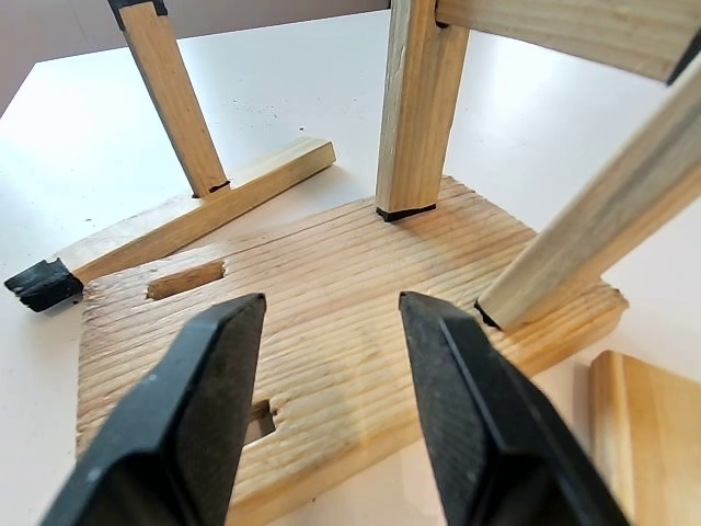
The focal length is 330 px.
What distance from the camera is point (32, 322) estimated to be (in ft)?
0.61

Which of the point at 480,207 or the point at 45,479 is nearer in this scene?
the point at 45,479

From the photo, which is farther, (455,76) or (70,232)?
(70,232)

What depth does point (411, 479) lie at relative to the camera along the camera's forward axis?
0.407 ft

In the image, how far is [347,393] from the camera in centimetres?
12.1

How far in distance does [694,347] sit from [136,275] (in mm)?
276

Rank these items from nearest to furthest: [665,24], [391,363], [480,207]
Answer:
[665,24], [391,363], [480,207]

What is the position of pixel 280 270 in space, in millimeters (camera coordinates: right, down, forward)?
(-33, -6, 170)

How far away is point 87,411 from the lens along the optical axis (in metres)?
0.12

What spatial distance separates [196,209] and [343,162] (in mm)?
135

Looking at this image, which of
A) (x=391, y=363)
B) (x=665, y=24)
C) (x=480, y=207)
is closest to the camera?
(x=665, y=24)

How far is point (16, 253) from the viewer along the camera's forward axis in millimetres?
228

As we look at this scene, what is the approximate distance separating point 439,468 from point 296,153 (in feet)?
0.83

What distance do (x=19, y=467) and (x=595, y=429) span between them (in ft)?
0.76

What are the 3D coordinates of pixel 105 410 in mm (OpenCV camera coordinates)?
(-88, 47, 122)

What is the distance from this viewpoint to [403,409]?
117mm

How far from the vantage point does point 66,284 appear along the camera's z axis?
7.30 inches

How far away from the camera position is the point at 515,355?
0.433ft

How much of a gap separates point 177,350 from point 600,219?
0.12 meters

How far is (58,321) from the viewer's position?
18.5 cm

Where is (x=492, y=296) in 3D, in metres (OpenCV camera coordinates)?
(0.061, 0.006, 0.138)

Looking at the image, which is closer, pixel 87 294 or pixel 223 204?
pixel 87 294

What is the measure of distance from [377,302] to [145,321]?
0.343 ft
